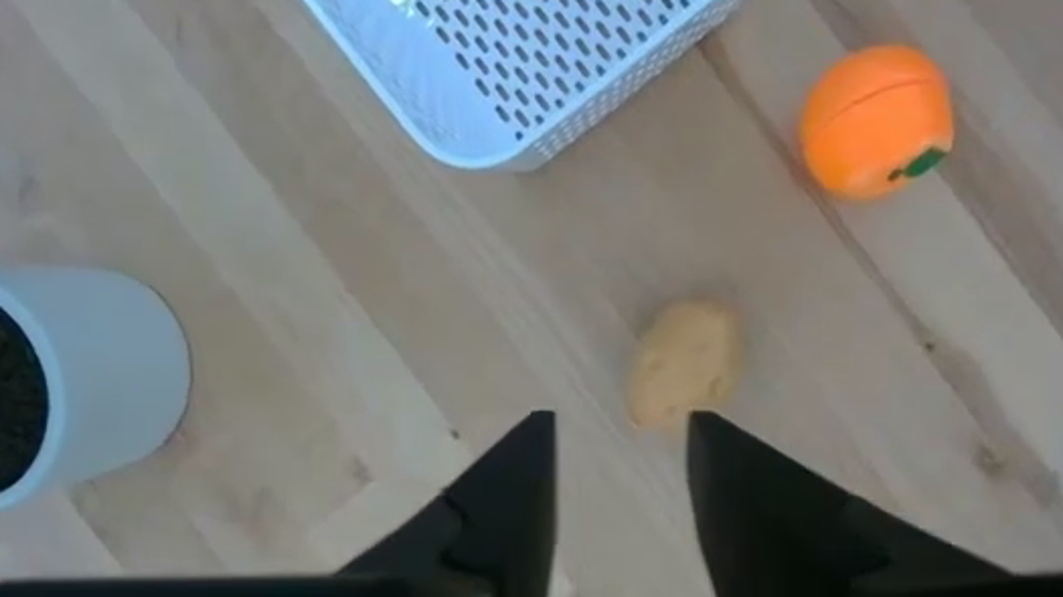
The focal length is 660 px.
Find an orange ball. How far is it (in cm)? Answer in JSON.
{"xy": [875, 116], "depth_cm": 23.0}
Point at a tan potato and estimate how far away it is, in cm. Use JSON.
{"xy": [687, 369], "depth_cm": 26.6}
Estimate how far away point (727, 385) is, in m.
0.270
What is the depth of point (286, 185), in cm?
30.4
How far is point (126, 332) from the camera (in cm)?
28.4
